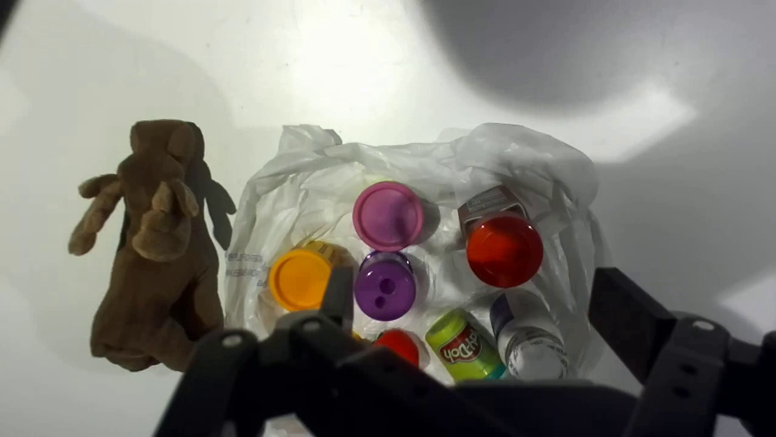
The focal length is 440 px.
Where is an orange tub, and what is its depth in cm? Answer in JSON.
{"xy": [299, 279], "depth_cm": 33.7}
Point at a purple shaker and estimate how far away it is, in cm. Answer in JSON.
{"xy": [385, 291], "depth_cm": 32.1}
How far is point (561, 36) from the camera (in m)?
0.326
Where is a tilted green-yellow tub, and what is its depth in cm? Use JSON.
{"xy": [462, 347], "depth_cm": 34.7}
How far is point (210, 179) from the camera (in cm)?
38.2
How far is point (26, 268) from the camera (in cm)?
42.9
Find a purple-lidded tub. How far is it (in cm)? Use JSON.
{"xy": [388, 216], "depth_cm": 31.6}
